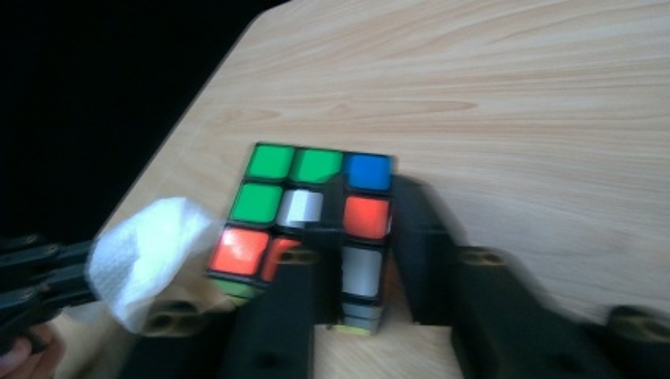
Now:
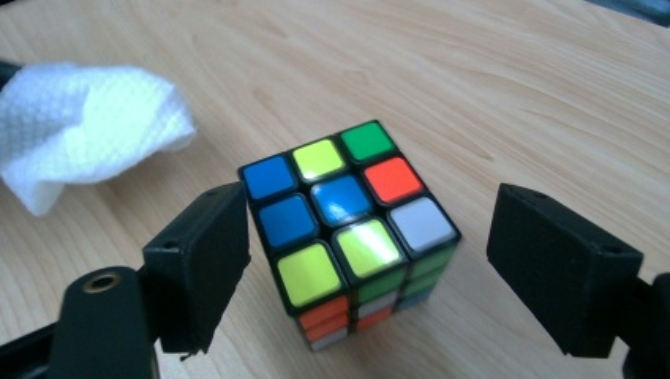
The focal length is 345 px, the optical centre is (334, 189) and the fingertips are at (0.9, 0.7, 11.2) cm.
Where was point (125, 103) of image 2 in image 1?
[159, 226]
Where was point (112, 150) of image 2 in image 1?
[162, 263]
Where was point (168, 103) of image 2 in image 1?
[186, 211]
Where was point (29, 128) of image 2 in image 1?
[114, 274]
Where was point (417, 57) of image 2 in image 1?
[380, 62]
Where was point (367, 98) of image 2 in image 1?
[352, 121]
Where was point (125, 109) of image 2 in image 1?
[161, 230]
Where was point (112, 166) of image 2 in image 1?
[165, 274]
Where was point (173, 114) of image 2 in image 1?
[192, 217]
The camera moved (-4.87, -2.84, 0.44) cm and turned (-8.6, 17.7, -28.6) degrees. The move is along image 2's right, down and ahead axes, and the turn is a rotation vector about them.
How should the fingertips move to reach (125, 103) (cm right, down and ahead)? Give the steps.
Match in image 1: (159, 226)
Lens distortion: small
Without the rotation = (159, 226) rotated by (8.6, -17.7, 28.6) degrees = (13, 35)
Parallax in x = 13 - 125 = -112 px
Pixels from centre = 13 - 334 = -321 px
Depth = (focal length · move right - pixels from centre · move ahead) / parallax = (345 · (-4.87) - (-321) · 0.44) / (-112) = (-1680.15 - (-141.24)) / (-112) = -1538.91 / (-112) = 13.7 cm
Right of the camera = (x - centre x) · depth / focal length = (125 - 334) · 13.7 / 345 = -8.3 cm
Down from the camera = (y - centre y) · depth / focal length = (103 - 189) · 13.7 / 345 = -3.4 cm
Offset = (right, down, depth) - fingertips = (-8.3, -3.4, 13.7) - (0.9, 0.7, 11.2) = (-9.2, -4.1, 2.5) cm
Between the fingers? no
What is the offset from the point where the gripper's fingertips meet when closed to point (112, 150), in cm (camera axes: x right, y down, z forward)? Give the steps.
Match in image 1: (162, 263)
Lens distortion: small
Without the rotation = (162, 263) rotated by (8.6, -17.7, 28.6) degrees = (-3, 79)
Parallax in x = -3 - 112 = -115 px
Pixels from centre = -3 - 334 = -337 px
Depth = (focal length · move right - pixels from centre · move ahead) / parallax = (345 · (-4.87) - (-337) · 0.44) / (-115) = (-1680.15 - (-148.28)) / (-115) = -1531.87 / (-115) = 13.3 cm
Right of the camera = (x - centre x) · depth / focal length = (112 - 334) · 13.3 / 345 = -8.6 cm
Down from the camera = (y - centre y) · depth / focal length = (150 - 189) · 13.3 / 345 = -1.5 cm
Offset = (right, down, depth) - fingertips = (-8.6, -1.5, 13.3) - (0.9, 0.7, 11.2) = (-9.5, -2.2, 2.1) cm
Between the fingers? no
